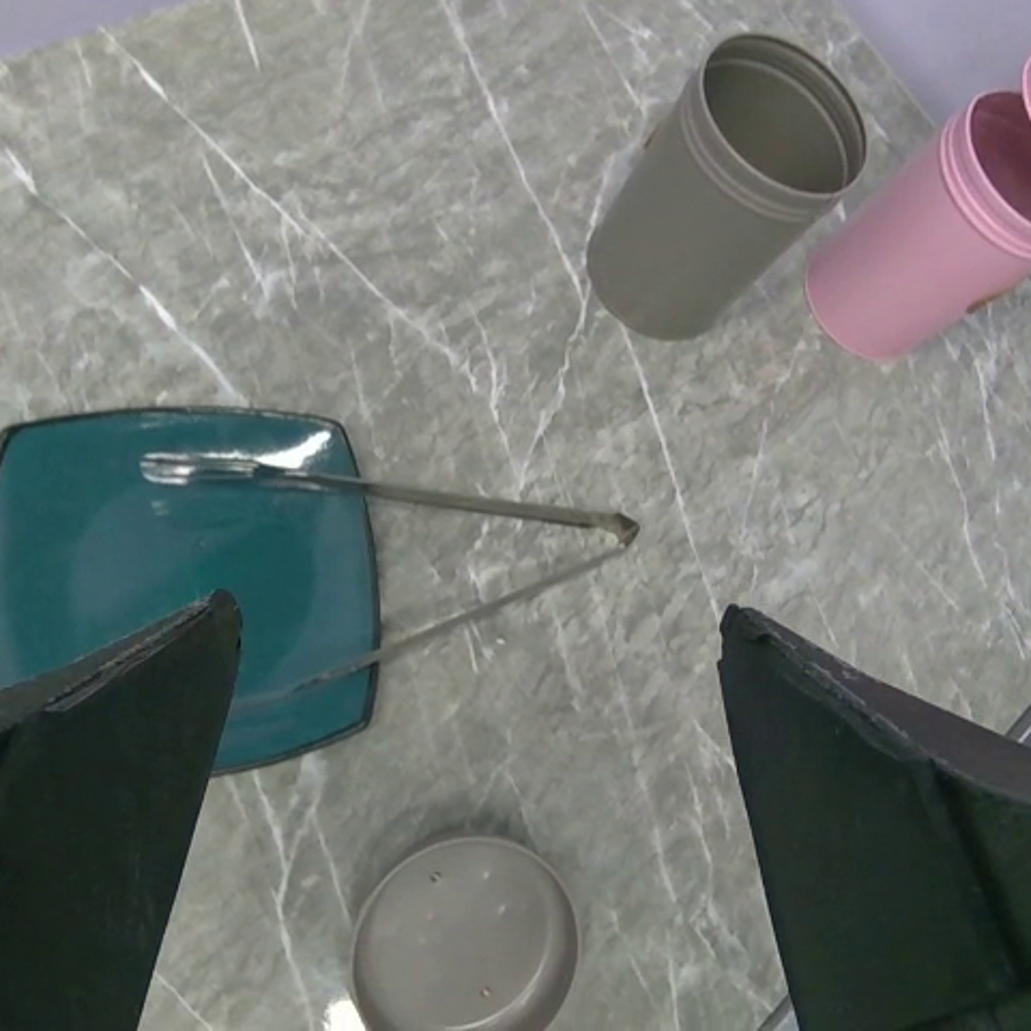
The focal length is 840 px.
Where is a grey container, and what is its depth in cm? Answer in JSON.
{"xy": [669, 258], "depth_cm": 49.8}
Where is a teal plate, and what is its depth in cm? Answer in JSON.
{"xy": [91, 548], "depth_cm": 41.2}
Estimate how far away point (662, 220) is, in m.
0.48
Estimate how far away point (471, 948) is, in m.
0.42
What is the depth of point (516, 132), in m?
0.58
